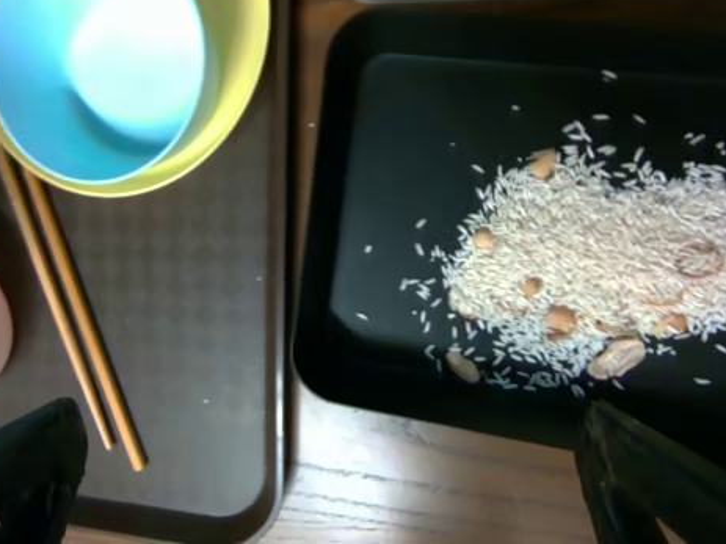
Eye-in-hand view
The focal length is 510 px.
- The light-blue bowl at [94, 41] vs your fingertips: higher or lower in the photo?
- higher
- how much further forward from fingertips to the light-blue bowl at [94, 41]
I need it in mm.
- 241 millimetres
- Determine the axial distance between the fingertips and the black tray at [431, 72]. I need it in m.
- 0.203 metres
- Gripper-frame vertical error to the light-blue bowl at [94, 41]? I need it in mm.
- up: 65 millimetres
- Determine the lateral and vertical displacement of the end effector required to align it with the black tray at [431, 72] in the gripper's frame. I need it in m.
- right: 0.053 metres, up: 0.050 metres
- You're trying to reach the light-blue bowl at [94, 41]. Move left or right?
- left
